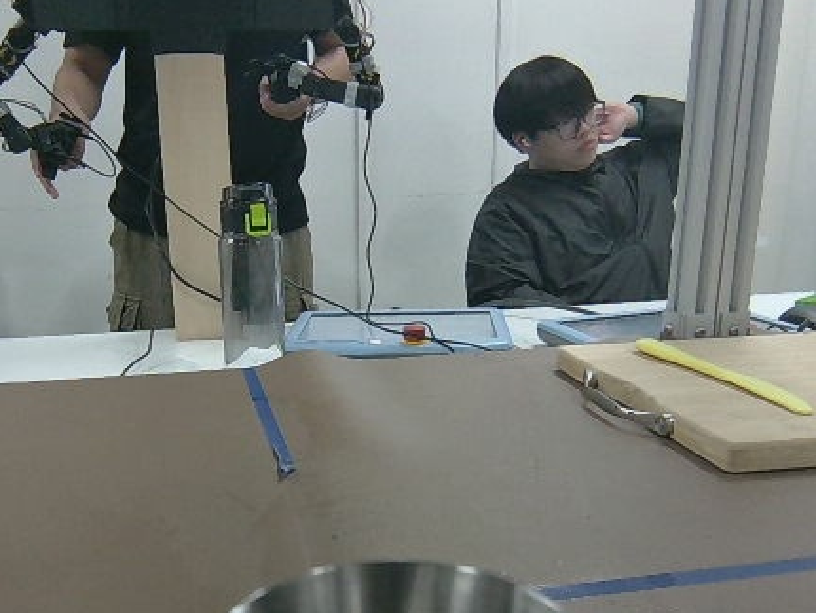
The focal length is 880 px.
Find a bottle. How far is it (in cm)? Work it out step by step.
Pixel: (249, 245)
Endpoints: (220, 274), (279, 271)
Size in the image = √((279 − 220)² + (274 − 271)²) = 59 px
Real size ≈ 6.4 cm
Distance = focal length × real size ÷ size in the image = 880 × 6.4 ÷ 59 = 95.5 cm
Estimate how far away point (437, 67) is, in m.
2.550
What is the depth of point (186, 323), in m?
1.311
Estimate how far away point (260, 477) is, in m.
0.487
